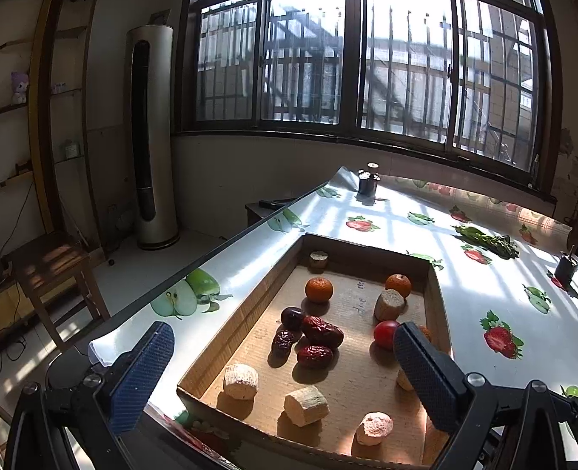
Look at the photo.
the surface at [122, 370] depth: 6.4 cm.
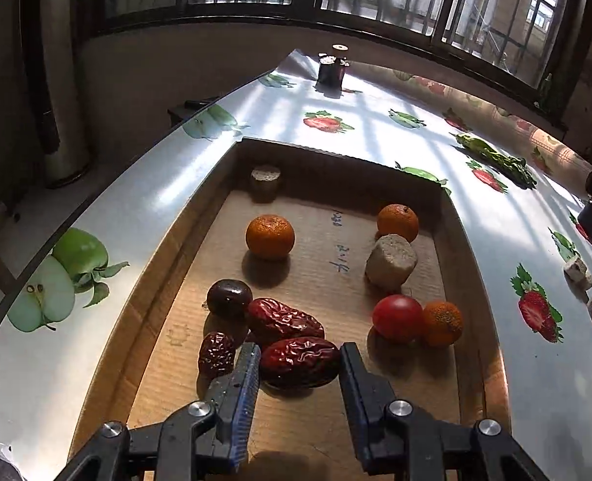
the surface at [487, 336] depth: 15.4 cm.
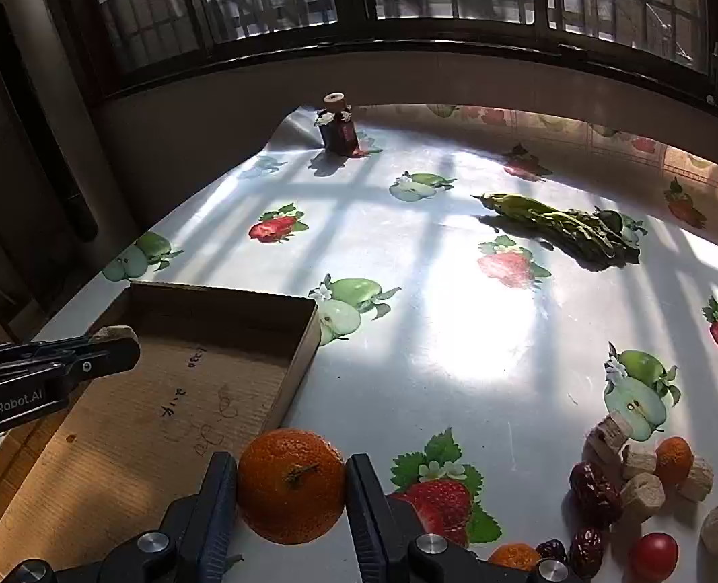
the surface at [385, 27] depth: 120.3 cm.
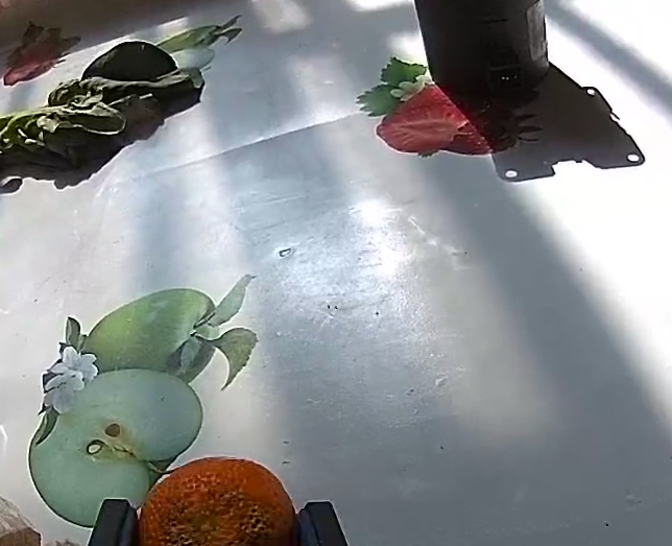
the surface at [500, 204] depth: 22.1 cm.
